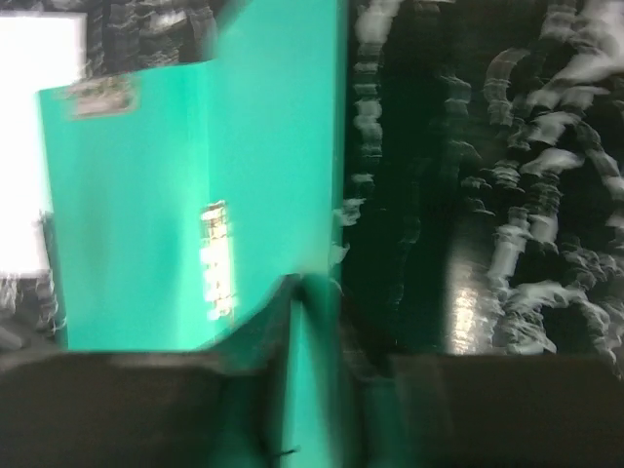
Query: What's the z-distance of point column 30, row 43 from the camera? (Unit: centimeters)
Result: 40.1 centimeters, roughly.
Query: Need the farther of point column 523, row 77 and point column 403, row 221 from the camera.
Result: Probably point column 403, row 221.
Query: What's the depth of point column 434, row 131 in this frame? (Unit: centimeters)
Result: I'd estimate 23.7 centimeters.
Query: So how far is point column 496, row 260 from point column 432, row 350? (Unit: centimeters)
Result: Around 7.6 centimeters, point to point.
